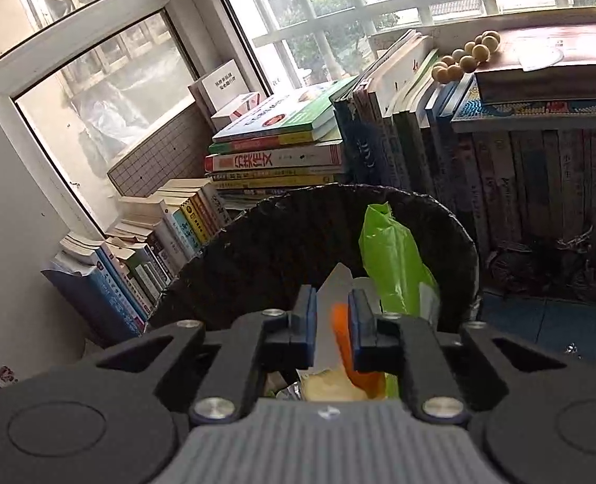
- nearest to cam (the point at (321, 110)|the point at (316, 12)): point at (321, 110)
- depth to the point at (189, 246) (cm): 59.7
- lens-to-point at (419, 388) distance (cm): 6.3
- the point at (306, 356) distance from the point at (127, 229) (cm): 58.5
